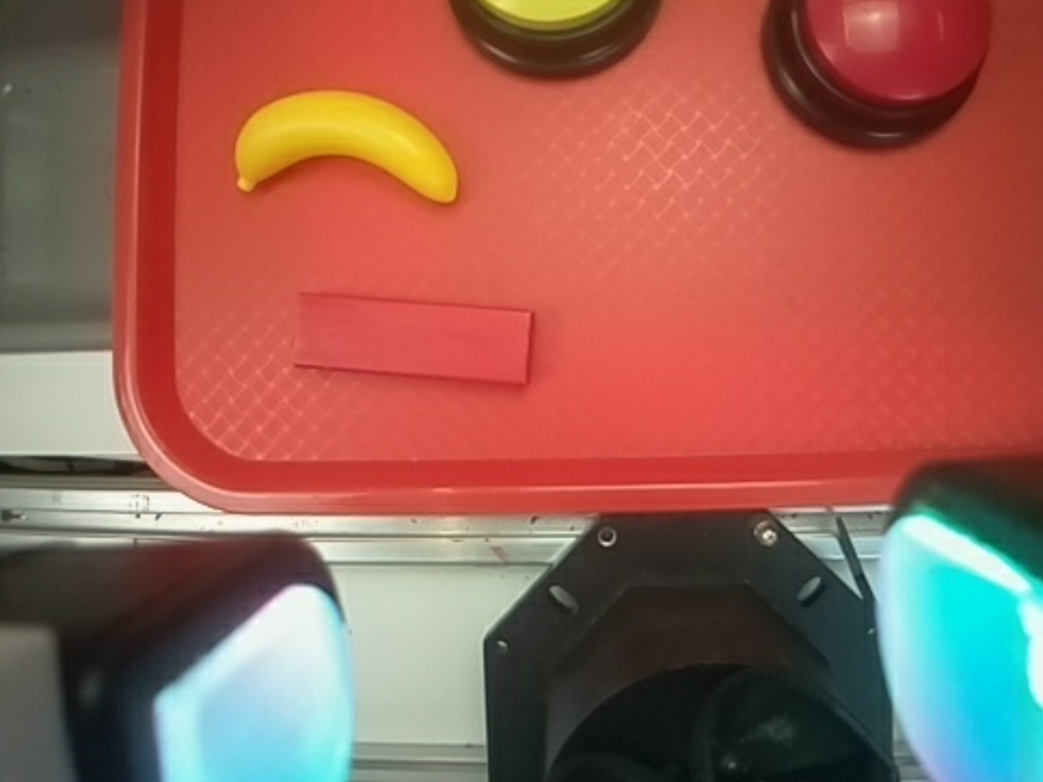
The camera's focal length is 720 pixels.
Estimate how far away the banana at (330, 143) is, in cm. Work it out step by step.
Real span ≈ 8.1 cm
Edge pixels: (237, 137), (448, 151)
Apparent span = √((448 − 237)² + (151 − 137)²) = 211 px
Distance = focal length × real span ÷ apparent span = 720 × 8.1 ÷ 211 = 27.6 cm
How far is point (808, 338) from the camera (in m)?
0.28
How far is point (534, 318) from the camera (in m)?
0.27
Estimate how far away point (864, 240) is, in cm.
27.7
